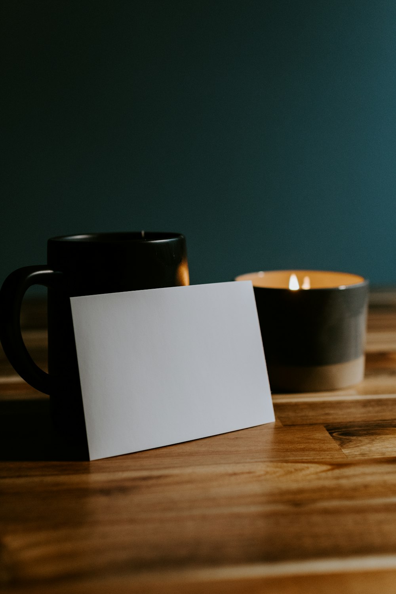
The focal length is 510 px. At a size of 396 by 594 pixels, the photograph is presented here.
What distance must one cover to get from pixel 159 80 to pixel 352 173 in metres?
0.55

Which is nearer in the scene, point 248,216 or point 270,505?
point 270,505

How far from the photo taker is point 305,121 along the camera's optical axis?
1.32 metres

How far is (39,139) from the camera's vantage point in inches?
51.6

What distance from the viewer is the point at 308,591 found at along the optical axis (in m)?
0.22

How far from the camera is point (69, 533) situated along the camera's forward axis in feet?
0.86

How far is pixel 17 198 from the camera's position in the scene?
1.33 m

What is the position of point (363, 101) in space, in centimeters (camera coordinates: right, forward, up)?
(43, 132, 50)

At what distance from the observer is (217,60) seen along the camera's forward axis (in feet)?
4.21

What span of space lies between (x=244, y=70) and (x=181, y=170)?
0.96 ft

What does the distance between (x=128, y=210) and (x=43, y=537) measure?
114cm

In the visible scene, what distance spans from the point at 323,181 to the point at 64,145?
680 mm

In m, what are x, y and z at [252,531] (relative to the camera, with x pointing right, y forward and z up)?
(0.03, 0.26, -0.12)

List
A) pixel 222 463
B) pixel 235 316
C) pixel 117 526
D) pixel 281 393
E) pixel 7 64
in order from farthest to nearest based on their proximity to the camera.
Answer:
pixel 7 64 > pixel 281 393 > pixel 235 316 > pixel 222 463 > pixel 117 526

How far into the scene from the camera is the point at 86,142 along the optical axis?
131 cm

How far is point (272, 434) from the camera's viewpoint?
0.38 metres

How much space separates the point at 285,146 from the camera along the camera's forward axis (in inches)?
52.6

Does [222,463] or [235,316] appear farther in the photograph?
[235,316]

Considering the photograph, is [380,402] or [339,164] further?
[339,164]

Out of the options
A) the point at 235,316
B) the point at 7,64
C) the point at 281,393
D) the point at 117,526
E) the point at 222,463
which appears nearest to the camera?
the point at 117,526

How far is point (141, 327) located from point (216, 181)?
1031 mm

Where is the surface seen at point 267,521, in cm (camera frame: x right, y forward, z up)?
(4, 27, -12)

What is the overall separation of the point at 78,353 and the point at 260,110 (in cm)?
113
